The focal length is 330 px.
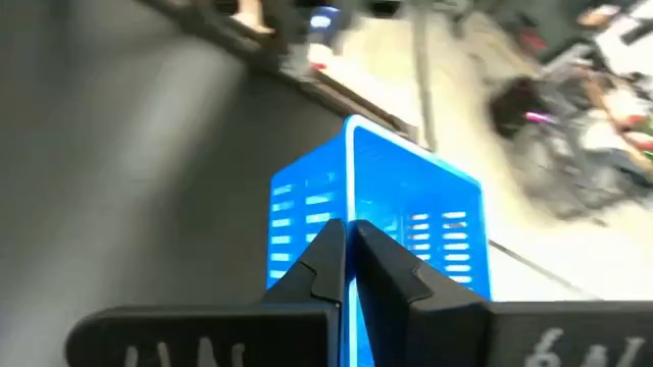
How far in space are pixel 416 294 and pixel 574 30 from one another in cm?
485.1

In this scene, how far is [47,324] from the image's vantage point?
0.31 m

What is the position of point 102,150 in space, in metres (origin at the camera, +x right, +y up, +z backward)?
(-0.274, 0.040, -0.408)

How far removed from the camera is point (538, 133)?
321.6 cm

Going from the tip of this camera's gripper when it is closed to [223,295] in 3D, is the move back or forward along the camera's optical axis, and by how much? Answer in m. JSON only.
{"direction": "forward", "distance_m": 0.300}

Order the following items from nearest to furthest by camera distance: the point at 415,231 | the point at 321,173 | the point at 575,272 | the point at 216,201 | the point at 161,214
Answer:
the point at 321,173 < the point at 415,231 < the point at 161,214 < the point at 216,201 < the point at 575,272

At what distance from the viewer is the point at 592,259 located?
10.071ft

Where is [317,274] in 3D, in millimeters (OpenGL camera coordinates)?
(-1, -19, -70)

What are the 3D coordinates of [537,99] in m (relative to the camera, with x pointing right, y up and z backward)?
(1.985, 0.778, -3.078)

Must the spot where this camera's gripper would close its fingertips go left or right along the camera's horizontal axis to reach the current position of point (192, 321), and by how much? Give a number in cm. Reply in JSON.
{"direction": "left", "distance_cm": 2.4}

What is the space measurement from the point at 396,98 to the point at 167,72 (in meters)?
0.52

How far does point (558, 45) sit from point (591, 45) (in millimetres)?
548

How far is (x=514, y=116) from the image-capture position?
126.67 inches

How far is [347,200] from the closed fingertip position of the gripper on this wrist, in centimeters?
1.5

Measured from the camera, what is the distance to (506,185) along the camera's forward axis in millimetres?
2887

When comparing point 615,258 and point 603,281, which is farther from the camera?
point 615,258

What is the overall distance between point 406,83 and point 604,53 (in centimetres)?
212.1

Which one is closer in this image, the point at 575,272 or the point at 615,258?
the point at 575,272

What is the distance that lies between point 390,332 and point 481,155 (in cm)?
313.5

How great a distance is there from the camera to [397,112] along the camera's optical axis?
79.1 centimetres

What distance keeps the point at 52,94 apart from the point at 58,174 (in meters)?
0.11

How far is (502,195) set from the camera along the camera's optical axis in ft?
9.07

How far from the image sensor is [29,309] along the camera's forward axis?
0.31 metres

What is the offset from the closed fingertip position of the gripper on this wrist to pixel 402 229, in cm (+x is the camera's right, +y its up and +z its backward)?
(4.0, -1.2, -10.8)

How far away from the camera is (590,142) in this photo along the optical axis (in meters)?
2.92

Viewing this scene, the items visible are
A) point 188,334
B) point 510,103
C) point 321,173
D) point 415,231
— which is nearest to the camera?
point 188,334

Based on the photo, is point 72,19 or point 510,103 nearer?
point 72,19
